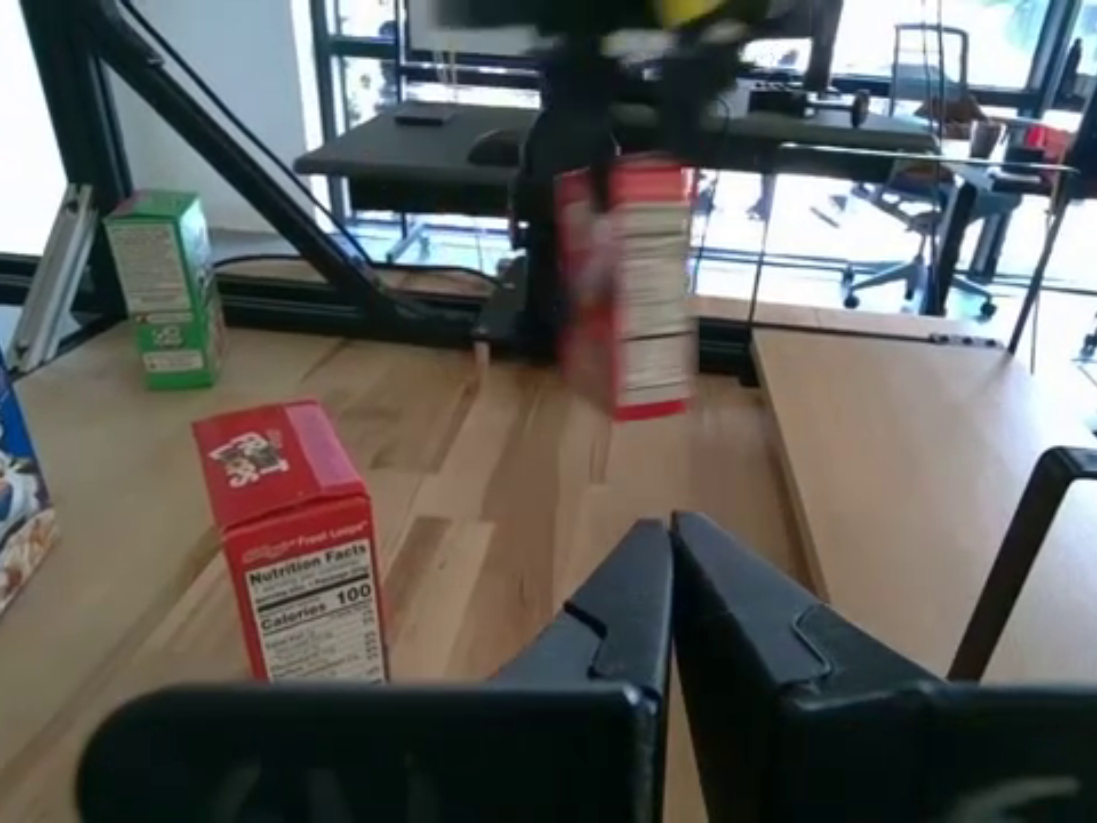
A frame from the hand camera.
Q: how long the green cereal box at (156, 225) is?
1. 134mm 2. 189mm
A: 1
